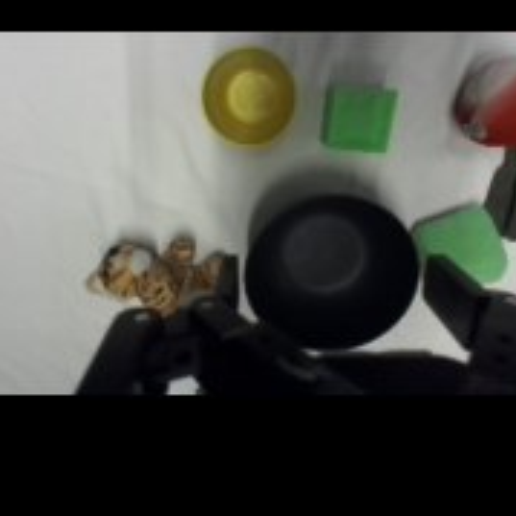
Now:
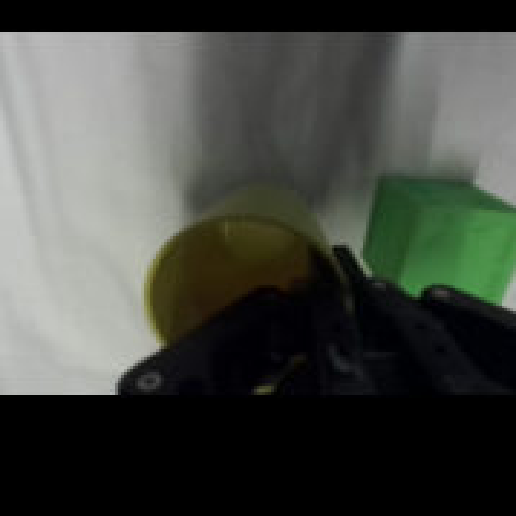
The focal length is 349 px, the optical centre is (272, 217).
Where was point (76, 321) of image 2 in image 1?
[150, 167]
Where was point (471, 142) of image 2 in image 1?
[379, 66]
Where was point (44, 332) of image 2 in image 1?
[130, 174]
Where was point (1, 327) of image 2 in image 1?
[106, 168]
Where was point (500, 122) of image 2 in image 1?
[395, 54]
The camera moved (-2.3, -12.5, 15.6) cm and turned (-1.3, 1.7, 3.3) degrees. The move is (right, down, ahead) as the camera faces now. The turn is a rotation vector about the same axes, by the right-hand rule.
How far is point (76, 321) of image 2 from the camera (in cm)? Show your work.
In image 1: (150, 167)
Lens distortion: small
With the camera's turn undone = (150, 167) rotated by (1.3, -1.7, -3.3) degrees = (135, 166)
Shift in y = 166 - 321 = -155 px
Pixels from centre = 166 - 217 = -51 px
Depth = (focal length · move down - pixels from centre · move ahead) / shift = (349 · (-12.5) - (-51) · 15.6) / (-155) = (-4362.5 - (-795.6)) / (-155) = -3566.9 / (-155) = 23.0 cm
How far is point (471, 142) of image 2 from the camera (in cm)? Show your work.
In image 1: (379, 66)
Lens distortion: small
With the camera's turn undone = (379, 66) rotated by (1.3, -1.7, -3.3) degrees = (360, 52)
Shift in x = 360 - 471 = -111 px
Pixels from centre = 360 - 272 = 88 px
Depth = (focal length · move right - pixels from centre · move ahead) / shift = (349 · (-2.3) - 88 · 15.6) / (-111) = (-802.7 - 1372.8) / (-111) = -2175.5 / (-111) = 19.6 cm
